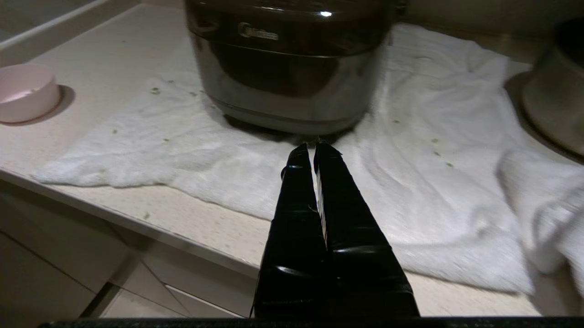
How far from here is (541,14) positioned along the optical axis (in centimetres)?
55.8

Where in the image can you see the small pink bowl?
(25, 91)

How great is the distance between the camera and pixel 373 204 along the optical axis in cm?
35.4

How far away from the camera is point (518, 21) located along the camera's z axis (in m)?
0.578

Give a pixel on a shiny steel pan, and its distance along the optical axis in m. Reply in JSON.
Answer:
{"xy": [554, 100], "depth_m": 0.411}

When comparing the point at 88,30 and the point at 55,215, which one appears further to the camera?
the point at 88,30

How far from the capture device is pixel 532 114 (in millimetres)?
448

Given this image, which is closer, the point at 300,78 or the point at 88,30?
the point at 300,78

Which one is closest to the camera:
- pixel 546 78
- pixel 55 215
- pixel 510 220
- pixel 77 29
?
pixel 510 220

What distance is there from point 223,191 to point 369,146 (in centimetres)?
20.7

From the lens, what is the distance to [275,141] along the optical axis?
0.424 metres

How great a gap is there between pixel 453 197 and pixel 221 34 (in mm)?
339

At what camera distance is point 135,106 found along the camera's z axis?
1.639ft

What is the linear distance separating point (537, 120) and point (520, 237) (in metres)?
0.228

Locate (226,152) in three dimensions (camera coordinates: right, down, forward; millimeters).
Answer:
(-90, -19, 410)

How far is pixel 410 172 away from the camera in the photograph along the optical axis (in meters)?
0.385

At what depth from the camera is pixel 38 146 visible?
44.4 centimetres

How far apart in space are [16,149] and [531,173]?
70.8 centimetres

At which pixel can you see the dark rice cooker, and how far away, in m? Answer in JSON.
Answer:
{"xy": [292, 59], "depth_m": 0.309}

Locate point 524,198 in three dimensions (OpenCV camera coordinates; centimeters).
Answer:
(27.8, 3.9, 34.2)
